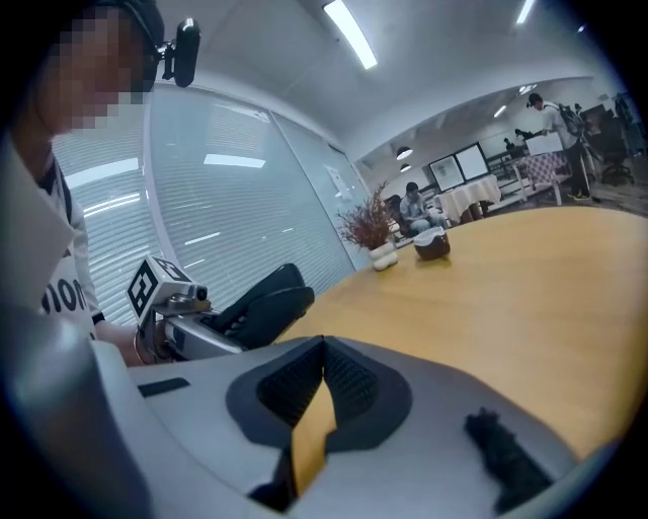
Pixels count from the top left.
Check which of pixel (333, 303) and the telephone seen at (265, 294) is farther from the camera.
pixel (333, 303)
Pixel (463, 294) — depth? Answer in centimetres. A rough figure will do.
20
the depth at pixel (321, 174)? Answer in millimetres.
1448
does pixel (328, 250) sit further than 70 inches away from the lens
No.
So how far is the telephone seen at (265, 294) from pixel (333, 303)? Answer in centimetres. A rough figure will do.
35
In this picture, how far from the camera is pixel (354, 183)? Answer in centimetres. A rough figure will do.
232
